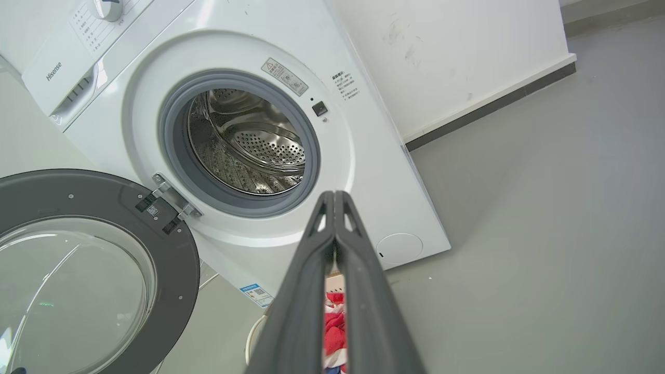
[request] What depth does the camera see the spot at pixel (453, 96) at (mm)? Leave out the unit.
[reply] 998
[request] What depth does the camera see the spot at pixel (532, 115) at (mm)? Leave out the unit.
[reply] 878
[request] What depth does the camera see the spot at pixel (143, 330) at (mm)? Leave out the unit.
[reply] 523
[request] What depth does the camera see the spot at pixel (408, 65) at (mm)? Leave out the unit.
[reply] 955
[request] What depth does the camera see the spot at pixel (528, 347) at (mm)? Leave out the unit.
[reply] 428
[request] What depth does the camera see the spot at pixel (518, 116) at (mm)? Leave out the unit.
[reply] 921
